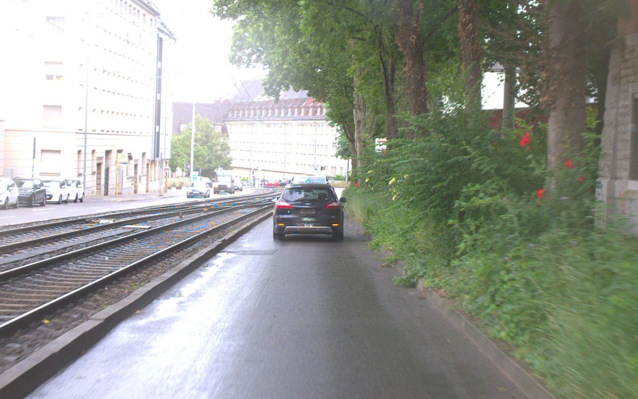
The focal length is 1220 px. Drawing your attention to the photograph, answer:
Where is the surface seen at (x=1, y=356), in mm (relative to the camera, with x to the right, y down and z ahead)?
(-2846, 1396, 10861)

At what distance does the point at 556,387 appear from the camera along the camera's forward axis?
26.5 feet

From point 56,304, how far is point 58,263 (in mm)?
5108

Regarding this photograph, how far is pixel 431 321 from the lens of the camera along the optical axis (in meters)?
13.5

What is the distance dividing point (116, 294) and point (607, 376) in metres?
10.7

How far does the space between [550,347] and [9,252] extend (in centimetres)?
1629

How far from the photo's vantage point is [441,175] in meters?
18.8

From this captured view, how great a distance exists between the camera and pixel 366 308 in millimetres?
15080

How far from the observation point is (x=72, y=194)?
69394mm

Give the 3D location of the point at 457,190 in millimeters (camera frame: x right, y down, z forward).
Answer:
(2152, -129, 18889)

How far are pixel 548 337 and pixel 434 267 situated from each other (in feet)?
30.1

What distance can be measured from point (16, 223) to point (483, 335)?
2427 cm

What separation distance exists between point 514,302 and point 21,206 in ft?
157

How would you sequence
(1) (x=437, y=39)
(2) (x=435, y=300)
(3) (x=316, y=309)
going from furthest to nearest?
(1) (x=437, y=39)
(2) (x=435, y=300)
(3) (x=316, y=309)

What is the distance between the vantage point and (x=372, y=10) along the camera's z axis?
43.7 m

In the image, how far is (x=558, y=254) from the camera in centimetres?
1036

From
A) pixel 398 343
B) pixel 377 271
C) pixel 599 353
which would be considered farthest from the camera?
pixel 377 271

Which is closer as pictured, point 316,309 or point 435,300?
point 316,309

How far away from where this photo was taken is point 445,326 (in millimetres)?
12911

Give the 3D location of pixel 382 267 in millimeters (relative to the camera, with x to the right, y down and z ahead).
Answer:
(1123, 1206, 21597)

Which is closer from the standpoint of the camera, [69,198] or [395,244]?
[395,244]

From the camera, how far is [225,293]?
16.6 m

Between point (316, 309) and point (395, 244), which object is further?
point (395, 244)
